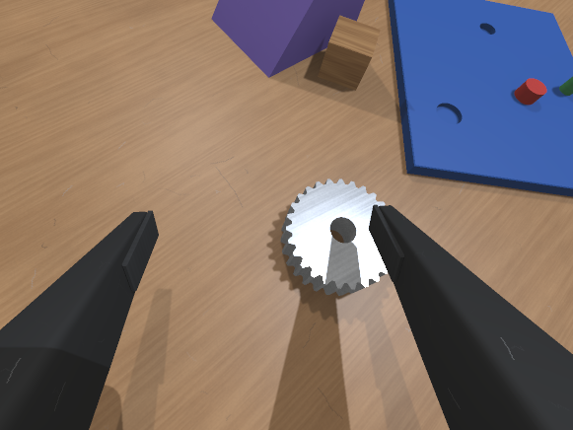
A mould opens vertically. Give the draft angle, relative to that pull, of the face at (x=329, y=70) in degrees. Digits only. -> 0
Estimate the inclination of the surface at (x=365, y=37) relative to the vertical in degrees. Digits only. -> 90
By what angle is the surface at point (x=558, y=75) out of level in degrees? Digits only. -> 0
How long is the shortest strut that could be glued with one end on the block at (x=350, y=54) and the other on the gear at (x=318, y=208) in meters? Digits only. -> 0.08
